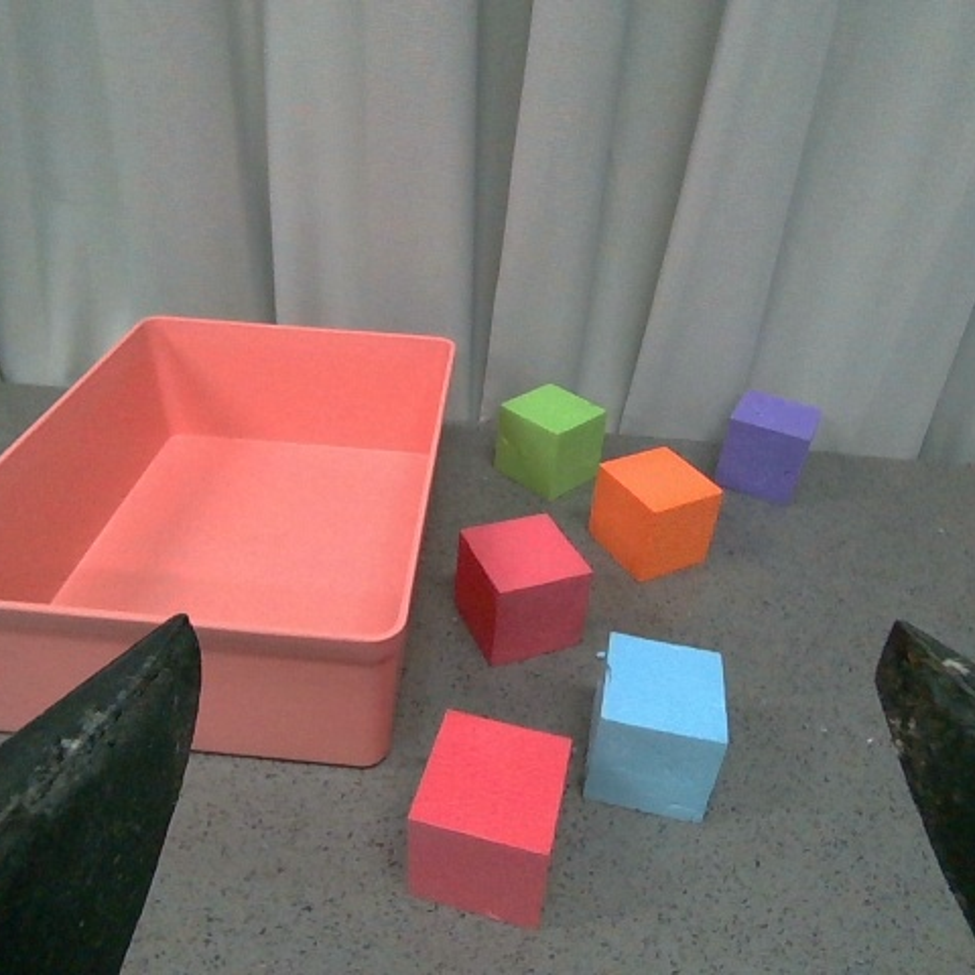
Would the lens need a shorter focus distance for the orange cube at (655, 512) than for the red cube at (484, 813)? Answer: no
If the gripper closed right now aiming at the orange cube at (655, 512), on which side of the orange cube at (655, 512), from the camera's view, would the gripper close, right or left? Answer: left
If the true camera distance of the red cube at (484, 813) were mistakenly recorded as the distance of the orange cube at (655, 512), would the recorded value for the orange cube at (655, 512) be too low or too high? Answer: too low
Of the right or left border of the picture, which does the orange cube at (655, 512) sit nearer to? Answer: right
